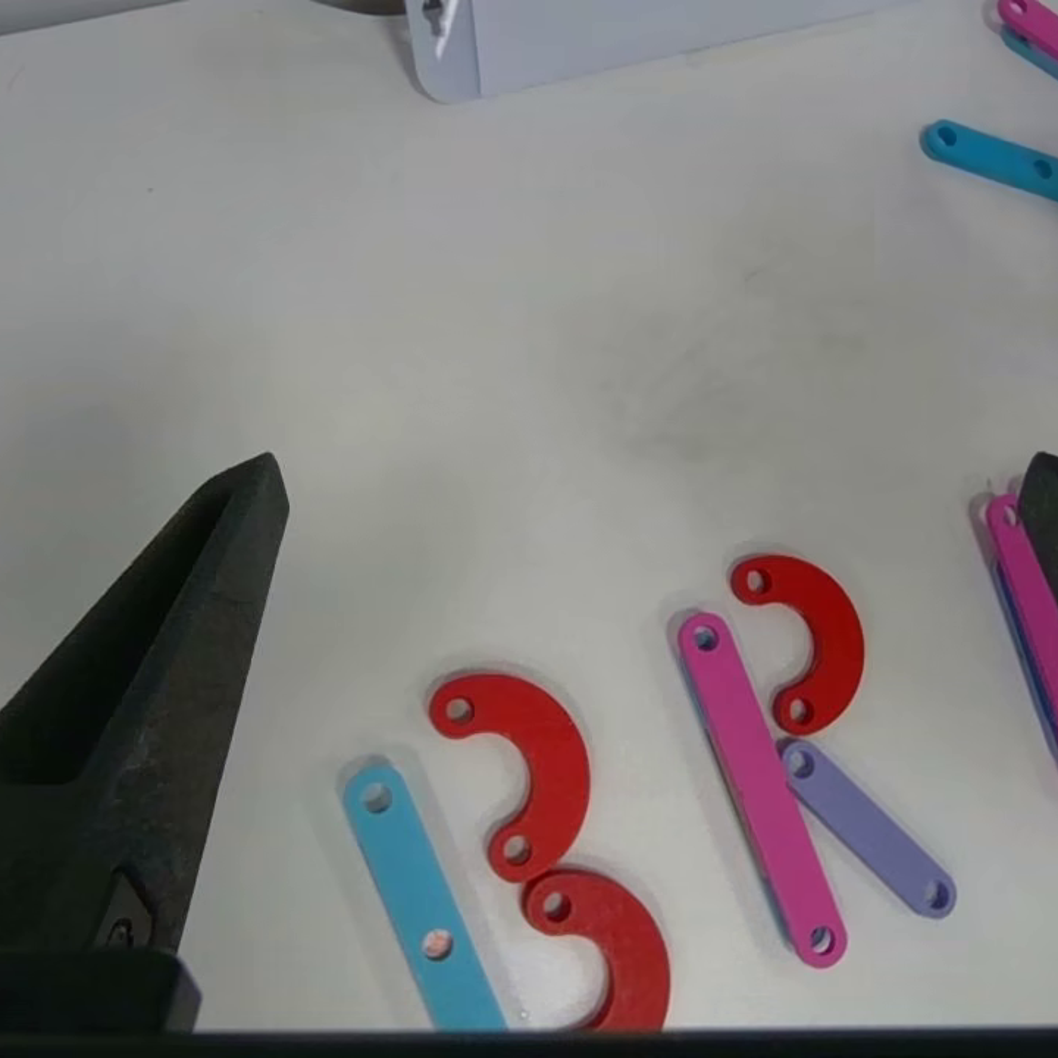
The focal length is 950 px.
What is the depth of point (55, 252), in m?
0.332
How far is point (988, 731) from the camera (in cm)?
37.6
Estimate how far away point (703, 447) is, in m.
0.373
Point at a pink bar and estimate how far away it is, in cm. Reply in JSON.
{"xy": [706, 648], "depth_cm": 34.8}
